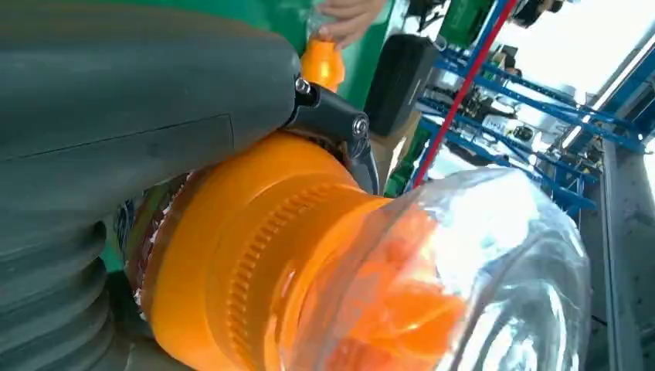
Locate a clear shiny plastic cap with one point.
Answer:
(494, 270)

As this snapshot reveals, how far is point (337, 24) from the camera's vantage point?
44.4 cm
